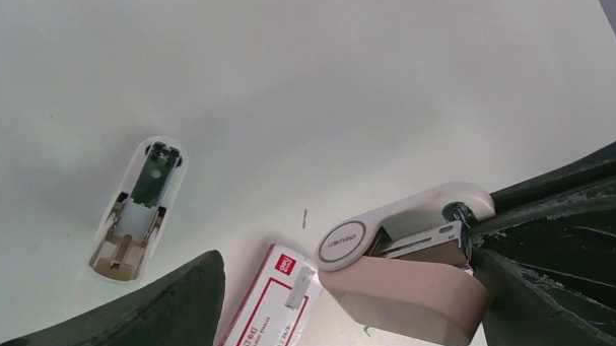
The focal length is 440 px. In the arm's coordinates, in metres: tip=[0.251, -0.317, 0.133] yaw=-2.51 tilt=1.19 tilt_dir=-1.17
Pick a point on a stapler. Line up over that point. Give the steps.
Stapler: at (394, 253)
Spot straight below the gripper: (345, 262)
Gap right in the image ≈ 0.013 m
Gap up in the image ≈ 0.003 m
Image right, in the arm's axes = (cos(yaw), sin(yaw)) = (cos(-2.51), sin(-2.51)) = (-0.807, -0.590)
Image up, in the arm's axes = (-sin(yaw), cos(yaw)) = (0.590, -0.807)
Move = gap right · image right + gap up · image up = 0.013 · (-0.807, -0.590) + 0.003 · (0.590, -0.807) = (-0.009, -0.010) m
New position = tip + move = (0.251, -0.317) + (-0.009, -0.010) = (0.242, -0.327) m
Distance to move = √((-0.009)² + (-0.010)²) = 0.013 m
Lined up before moving (within 0.02 m)? 0.013 < 0.02, so yes
